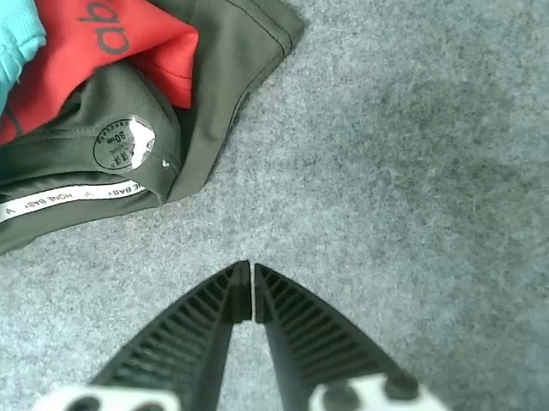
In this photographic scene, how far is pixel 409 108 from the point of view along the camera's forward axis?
0.211 m

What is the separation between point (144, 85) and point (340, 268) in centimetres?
14.1

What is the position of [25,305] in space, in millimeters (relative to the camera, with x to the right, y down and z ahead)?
(-153, 61, 240)

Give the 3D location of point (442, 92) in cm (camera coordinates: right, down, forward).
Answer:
(9.1, -6.2, 20.9)

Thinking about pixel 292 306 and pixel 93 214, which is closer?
pixel 292 306

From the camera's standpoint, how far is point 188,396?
0.250 ft

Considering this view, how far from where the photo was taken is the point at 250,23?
0.202 m

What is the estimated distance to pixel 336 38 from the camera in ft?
0.694

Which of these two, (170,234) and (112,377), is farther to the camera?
(170,234)

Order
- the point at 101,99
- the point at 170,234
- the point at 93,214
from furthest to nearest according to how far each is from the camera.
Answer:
the point at 170,234 → the point at 93,214 → the point at 101,99

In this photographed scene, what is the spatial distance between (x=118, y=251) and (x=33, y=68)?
0.364ft

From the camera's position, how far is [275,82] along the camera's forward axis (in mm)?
216

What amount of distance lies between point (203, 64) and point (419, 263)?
16.3 centimetres

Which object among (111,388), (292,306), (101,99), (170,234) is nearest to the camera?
(111,388)

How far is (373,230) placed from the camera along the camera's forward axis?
0.218 metres

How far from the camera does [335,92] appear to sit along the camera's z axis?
0.701 feet

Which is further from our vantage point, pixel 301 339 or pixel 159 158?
pixel 159 158

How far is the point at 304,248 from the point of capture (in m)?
0.222

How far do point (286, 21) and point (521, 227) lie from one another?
0.551 ft

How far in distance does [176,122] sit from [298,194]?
76 mm

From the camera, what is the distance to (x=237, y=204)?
0.223 metres

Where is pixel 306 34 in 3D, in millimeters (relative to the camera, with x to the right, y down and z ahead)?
(18, -94, 212)
